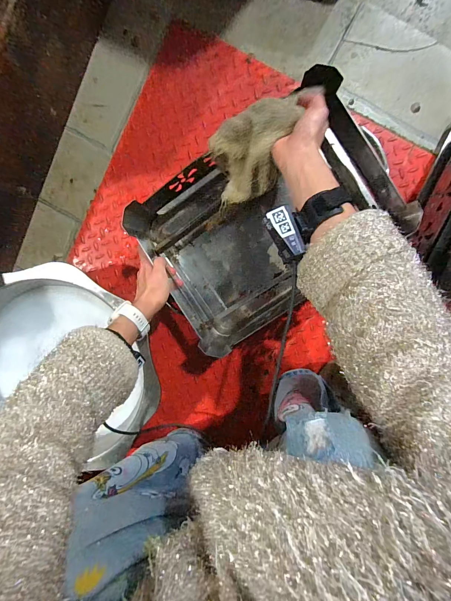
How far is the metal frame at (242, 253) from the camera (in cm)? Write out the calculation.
Endpoints: (171, 294), (379, 158)
True size ≈ 43.3 cm
Size in the image = √((379 − 171)² + (294 − 158)²) = 249 px
Focal length ≈ 290 px
Distance from the camera = focal length × true size ÷ size in the image = 290 × 43.3 ÷ 249 = 50.4 cm
